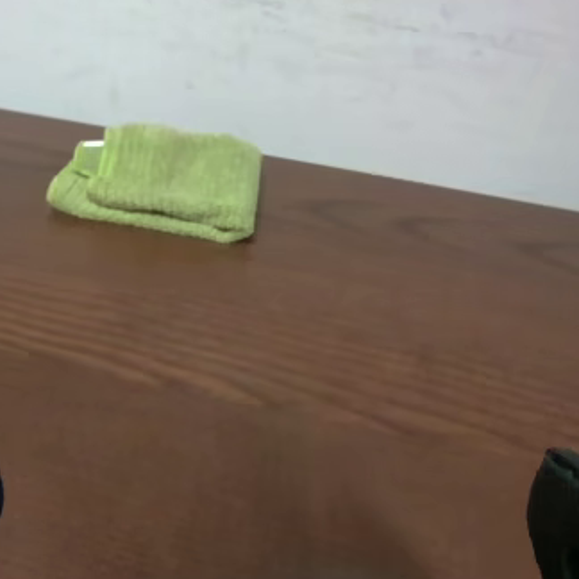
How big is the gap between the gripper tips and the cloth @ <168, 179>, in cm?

40.9 centimetres.

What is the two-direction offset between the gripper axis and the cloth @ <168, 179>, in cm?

Left: 7.8 centimetres and down: 7.4 centimetres.

